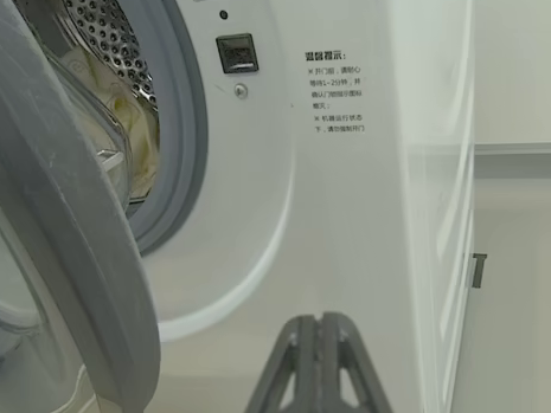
Of the pair point (25, 92) and point (527, 90), the one farther out is point (527, 90).
Taking depth into account, point (527, 90) and point (174, 386) are 0.716 m apart.
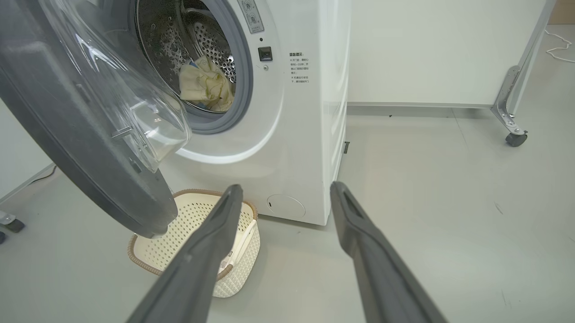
Taking depth into account, point (404, 13) and point (96, 211) are 1.341 m apart.
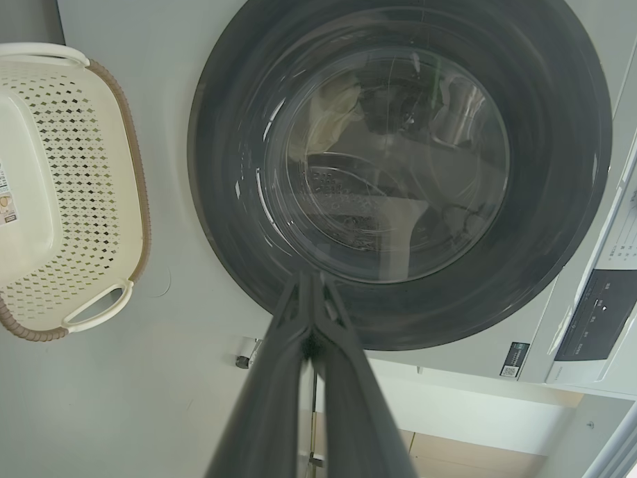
Taking depth into account, point (270, 259) and point (234, 239) are 0.057 m apart.
